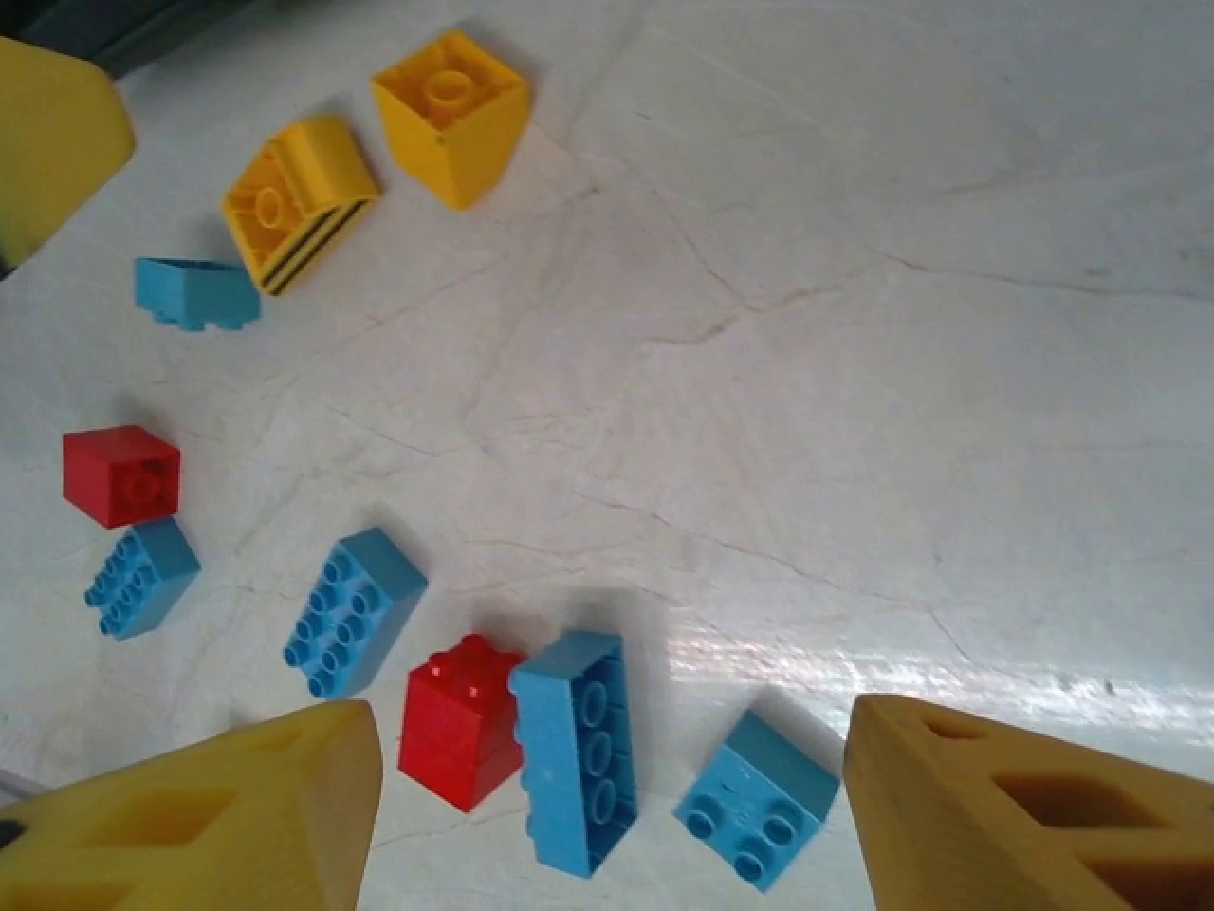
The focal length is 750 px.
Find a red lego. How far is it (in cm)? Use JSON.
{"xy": [120, 469], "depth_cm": 32.0}
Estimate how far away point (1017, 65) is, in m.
0.156
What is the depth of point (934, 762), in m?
0.071
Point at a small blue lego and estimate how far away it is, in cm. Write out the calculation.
Position in the image: (154, 568)
Opposite edges: (110, 554), (173, 602)
Size in pixels = √((173 - 110)² + (602 - 554)²) = 79 px
True size ≈ 3.6 cm
Depth = focal length × true size / size in pixels = 750 × 3.6 / 79 = 34.2 cm
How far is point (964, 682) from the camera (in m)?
0.183
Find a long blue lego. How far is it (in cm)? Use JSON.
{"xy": [571, 691], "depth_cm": 21.5}
